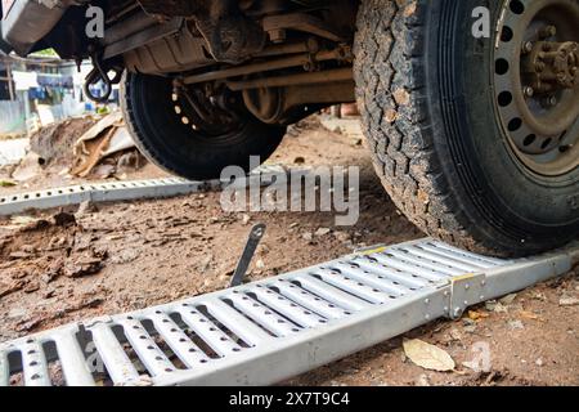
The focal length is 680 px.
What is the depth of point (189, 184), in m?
2.735
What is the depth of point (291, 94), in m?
2.355
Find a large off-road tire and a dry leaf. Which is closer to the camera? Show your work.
Large off-road tire: pixel (191, 131), depth ≈ 262.0 cm
Dry leaf: pixel (427, 355), depth ≈ 147.9 cm
Comparison: 147.9 < 262.0
Answer: dry leaf
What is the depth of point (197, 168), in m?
2.655
